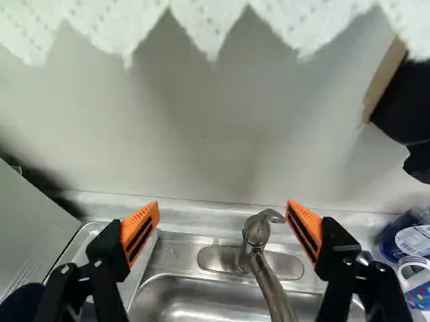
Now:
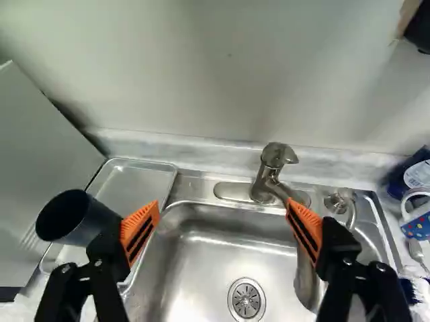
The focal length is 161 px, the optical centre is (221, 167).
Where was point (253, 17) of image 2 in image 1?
[223, 108]
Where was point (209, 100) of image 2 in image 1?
[189, 169]
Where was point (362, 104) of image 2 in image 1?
[340, 173]
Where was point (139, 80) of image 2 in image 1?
[117, 153]
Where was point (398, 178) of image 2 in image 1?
[390, 239]
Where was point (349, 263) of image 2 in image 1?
on the gripper
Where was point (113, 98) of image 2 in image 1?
[92, 167]
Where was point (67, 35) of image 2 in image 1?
[44, 116]
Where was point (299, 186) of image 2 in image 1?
[290, 249]
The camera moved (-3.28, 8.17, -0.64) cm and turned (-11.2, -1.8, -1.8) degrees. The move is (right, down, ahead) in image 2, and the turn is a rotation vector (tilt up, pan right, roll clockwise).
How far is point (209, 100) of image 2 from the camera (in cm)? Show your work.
Match in image 1: (189, 169)
Lens distortion: small
Corrected for the turn = (189, 169) rotated by (11.2, 1.8, 1.8) degrees = (194, 136)
Shift in y = 136 - 100 = 36 px
Pixels from centre = 136 - 167 = -31 px
Depth = (focal length * move down - pixels from centre * move ahead) / shift = (161 * 8.17 - (-31) * (-0.64)) / 36 = (1315.37 - 19.84) / 36 = 1295.53 / 36 = 36.0 cm
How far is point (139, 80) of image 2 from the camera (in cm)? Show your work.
Match in image 1: (117, 153)
Lens distortion: small
Corrected for the turn = (117, 153) rotated by (11.2, 1.8, 1.8) degrees = (121, 118)
Shift in y = 118 - 80 = 38 px
Pixels from centre = 118 - 167 = -49 px
Depth = (focal length * move down - pixels from centre * move ahead) / shift = (161 * 8.17 - (-49) * (-0.64)) / 38 = (1315.37 - 31.36) / 38 = 1284.01 / 38 = 33.8 cm
